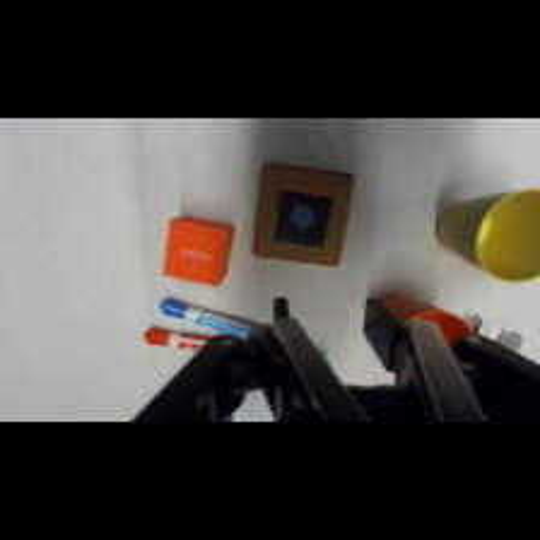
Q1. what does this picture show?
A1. a black gripper over a white surface with a couple of markers, an orange block, a brown square object with a dark center, and yellow and orange cups.

Q2. Find which of the block at <304, 215> and the blue marker at <206, 317> lies farther from the camera.
A2. blue marker

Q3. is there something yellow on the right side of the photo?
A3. yes, there's a yellow cup over there.

Q4. From where this photo was taken, how far away is the red marker at <174, 338> in meters? Number only.
A4. 0.344

Q5. What would you say the width of the orange cube at <198, 249> is in meters? Number only.
A5. 0.057

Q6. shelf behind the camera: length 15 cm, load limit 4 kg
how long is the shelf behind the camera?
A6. the shelf is 15 cm long.

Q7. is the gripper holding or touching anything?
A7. it looks like it has an orange cup at one of its fingers, though it's hard to tell if it's actually gripping it.

